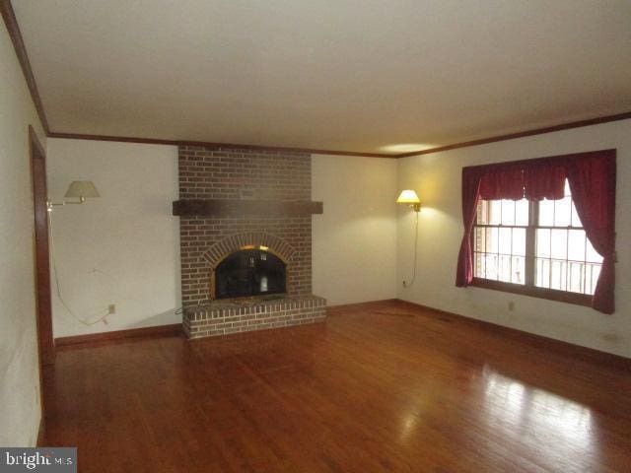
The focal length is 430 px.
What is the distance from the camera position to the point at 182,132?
4762 mm

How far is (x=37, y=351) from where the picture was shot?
302 centimetres

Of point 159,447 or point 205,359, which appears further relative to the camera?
point 205,359

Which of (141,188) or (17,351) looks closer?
(17,351)

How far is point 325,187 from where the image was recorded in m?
6.30

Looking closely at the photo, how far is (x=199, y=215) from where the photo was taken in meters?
5.33

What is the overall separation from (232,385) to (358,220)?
3556mm

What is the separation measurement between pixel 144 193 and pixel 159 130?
897 millimetres

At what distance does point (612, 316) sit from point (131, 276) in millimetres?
5182

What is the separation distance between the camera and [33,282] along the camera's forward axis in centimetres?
289

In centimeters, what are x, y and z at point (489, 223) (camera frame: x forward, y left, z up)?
(551, -223, 17)

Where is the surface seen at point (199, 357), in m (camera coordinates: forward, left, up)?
(4.42, 1.19, -1.24)

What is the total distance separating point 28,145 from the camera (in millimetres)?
2754

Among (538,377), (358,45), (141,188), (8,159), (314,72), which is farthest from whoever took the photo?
(141,188)

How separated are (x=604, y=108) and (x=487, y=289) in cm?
245

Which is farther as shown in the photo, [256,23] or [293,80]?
[293,80]

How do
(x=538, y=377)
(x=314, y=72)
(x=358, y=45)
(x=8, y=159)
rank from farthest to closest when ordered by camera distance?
(x=538, y=377) > (x=314, y=72) > (x=358, y=45) > (x=8, y=159)

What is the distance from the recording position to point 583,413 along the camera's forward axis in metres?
3.16

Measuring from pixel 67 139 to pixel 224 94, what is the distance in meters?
2.56

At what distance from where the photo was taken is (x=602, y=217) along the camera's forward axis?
4.19 meters

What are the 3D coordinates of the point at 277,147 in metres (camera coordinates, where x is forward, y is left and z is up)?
(5.81, 0.51, 1.21)

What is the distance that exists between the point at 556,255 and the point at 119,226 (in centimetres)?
497

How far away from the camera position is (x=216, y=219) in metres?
5.53
